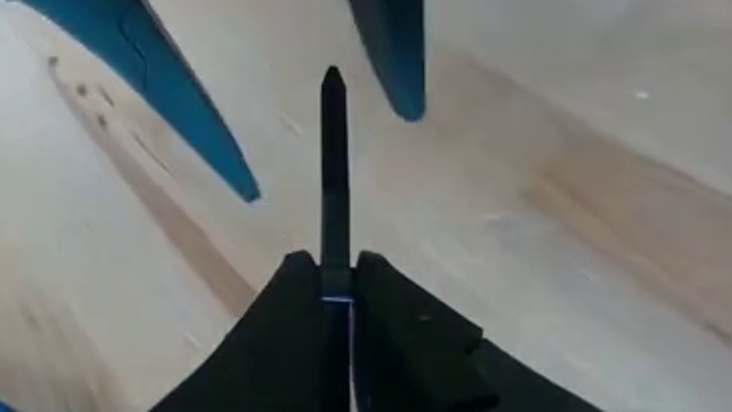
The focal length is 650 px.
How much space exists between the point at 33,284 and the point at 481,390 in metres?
0.175

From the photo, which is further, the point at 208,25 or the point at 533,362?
the point at 208,25

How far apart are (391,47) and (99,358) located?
117mm

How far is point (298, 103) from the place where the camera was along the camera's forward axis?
0.200 meters

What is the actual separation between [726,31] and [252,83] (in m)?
0.132

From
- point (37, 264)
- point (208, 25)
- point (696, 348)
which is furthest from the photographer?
point (208, 25)

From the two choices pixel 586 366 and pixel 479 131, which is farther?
pixel 479 131

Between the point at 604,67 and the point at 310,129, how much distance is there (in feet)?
0.267

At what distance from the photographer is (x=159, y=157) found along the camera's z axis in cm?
20.5

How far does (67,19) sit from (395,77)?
7.0 cm

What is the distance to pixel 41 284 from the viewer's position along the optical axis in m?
0.195

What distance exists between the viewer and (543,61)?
183 millimetres

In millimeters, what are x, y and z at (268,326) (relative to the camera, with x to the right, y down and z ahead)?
(-12, 14, 76)

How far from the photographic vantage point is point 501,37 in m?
0.191

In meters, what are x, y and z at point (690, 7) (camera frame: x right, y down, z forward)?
(0.084, -0.052, 0.179)

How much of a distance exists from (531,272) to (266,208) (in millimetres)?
73

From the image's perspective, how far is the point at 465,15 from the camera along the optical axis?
0.650 feet

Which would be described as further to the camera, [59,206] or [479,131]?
[59,206]

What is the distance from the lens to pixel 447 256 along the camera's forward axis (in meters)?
0.166

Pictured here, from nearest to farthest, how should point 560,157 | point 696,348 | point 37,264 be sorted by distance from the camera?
point 696,348 → point 560,157 → point 37,264

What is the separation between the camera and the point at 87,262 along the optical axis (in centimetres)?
19.4

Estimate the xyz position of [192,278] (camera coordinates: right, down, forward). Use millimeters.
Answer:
(-49, 21, 181)

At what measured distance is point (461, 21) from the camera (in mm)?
197
